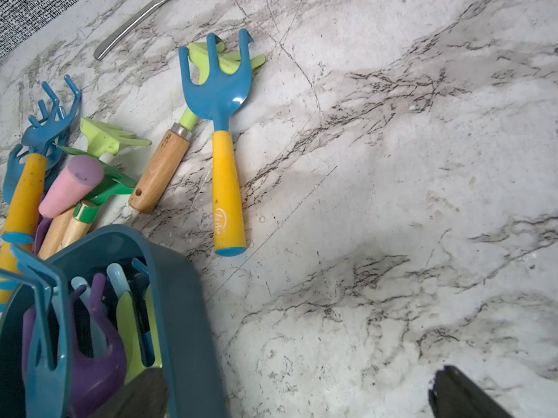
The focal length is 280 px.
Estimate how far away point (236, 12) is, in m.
0.321
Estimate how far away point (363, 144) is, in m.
0.231
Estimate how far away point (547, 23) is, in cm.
20.4
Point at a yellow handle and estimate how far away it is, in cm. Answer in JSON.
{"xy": [226, 200], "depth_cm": 23.4}
